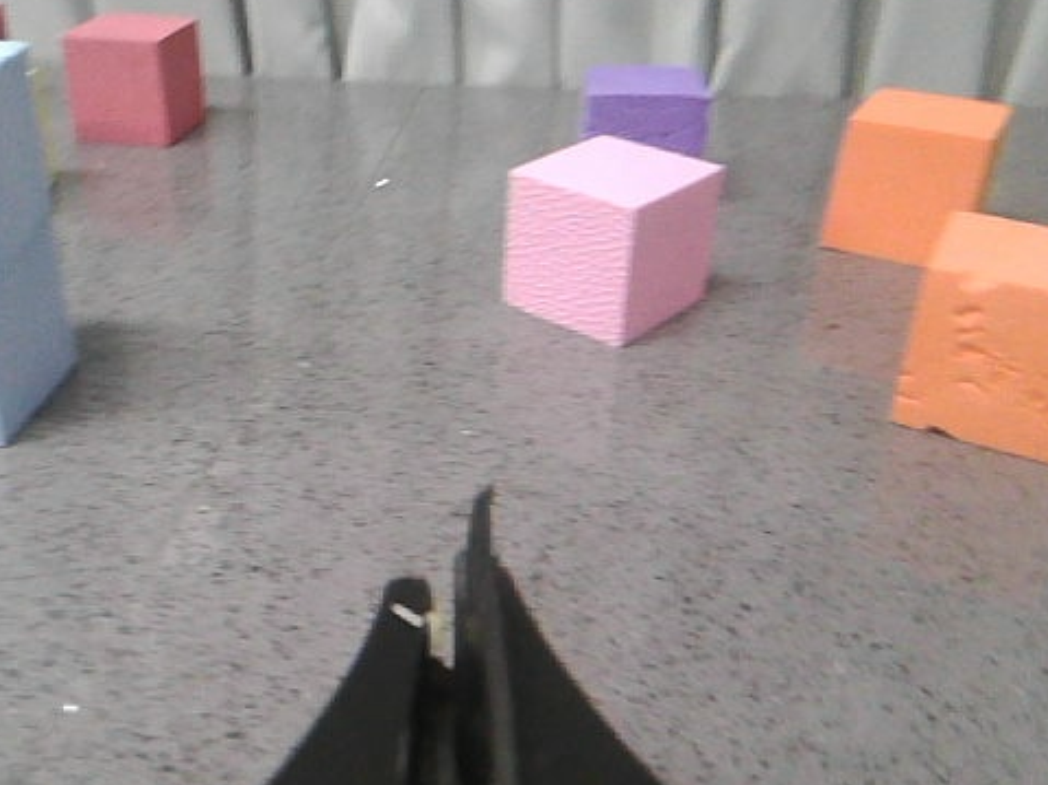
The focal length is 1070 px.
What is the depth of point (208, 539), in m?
0.320
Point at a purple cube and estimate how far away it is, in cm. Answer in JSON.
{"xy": [644, 103], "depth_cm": 52.5}
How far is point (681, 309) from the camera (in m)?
0.450
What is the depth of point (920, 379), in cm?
36.4
